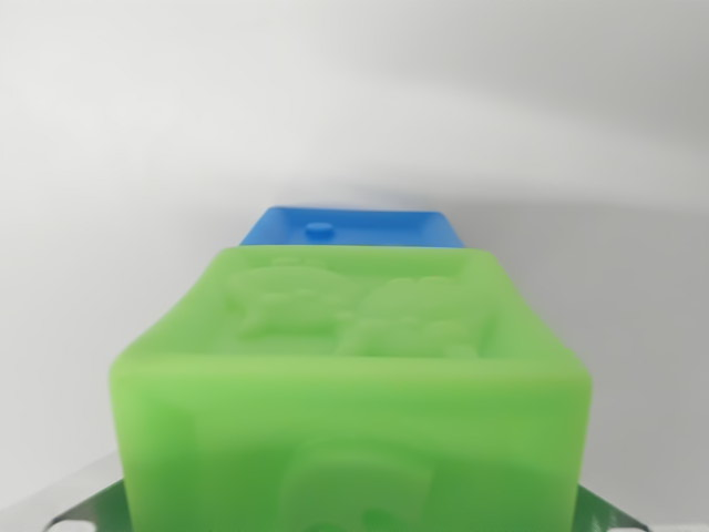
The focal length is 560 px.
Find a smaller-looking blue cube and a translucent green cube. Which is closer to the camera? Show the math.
Smaller-looking blue cube: at (284, 226), depth ~ 15.5 cm
Translucent green cube: at (326, 388), depth ~ 7.2 cm
Depths: 7.2 < 15.5
Answer: translucent green cube
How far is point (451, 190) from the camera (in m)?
0.167
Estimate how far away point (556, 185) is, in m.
0.166
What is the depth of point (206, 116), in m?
0.161
